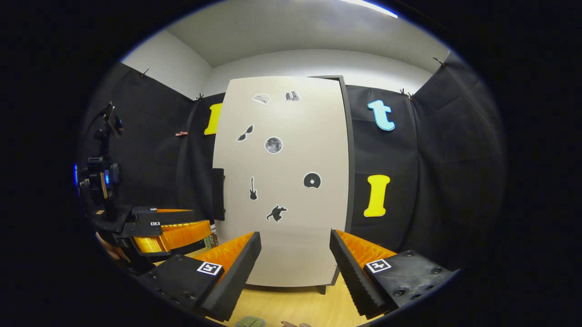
(1) depth of the surface at (249, 89)
In metres, please. Answer in JSON.
Solution: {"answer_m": 0.420}
(2) Quick sanity check: the surface at (246, 223) more than 0.22m out from the camera? Answer in JSON.
Solution: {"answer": true}
(3) how far is it the surface at (203, 103) to the surface at (246, 223)
In metres, please. Answer in JSON.
Solution: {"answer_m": 1.401}
(4) I'm trying to figure out if the surface at (175, 205) or the surface at (203, 103) is closer to the camera. Which? Answer in JSON.
Solution: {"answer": "surface at (175, 205)"}
(5) So how far away from us is the surface at (300, 70) in this picture? In metres, please. Answer in JSON.
Solution: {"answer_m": 1.099}
